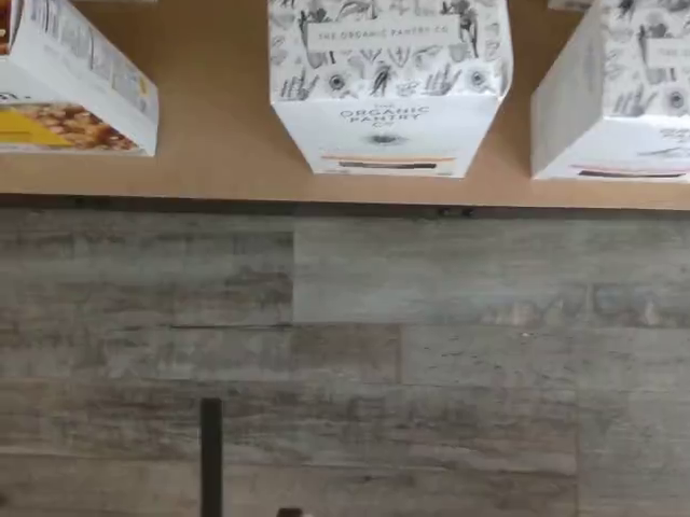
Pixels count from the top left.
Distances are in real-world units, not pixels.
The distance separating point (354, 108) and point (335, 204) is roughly 8 inches.
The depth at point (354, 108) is 14 inches.
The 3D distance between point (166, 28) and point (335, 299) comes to 10 inches.
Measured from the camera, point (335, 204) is 21 inches away.
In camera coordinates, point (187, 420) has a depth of 23 inches.
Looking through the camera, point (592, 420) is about 22 inches away.
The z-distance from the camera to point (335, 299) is 23 inches.
